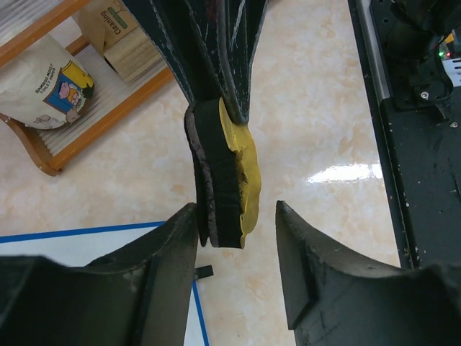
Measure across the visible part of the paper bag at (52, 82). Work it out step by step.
Physical size ≈ 12.2 cm
Opposite edges: (7, 117), (79, 63)
Apparent size = √((79 - 7)² + (117 - 63)²) = 90 px
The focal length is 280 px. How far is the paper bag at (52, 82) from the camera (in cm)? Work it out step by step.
Depth = focal length × physical size / apparent size = 280 × 12.2 / 90 = 38.0 cm
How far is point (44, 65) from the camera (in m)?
0.348
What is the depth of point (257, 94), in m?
0.428
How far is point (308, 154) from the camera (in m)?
0.387
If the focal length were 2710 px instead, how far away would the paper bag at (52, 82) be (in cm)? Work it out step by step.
Depth = focal length × physical size / apparent size = 2710 × 12.2 / 90 = 367.4 cm
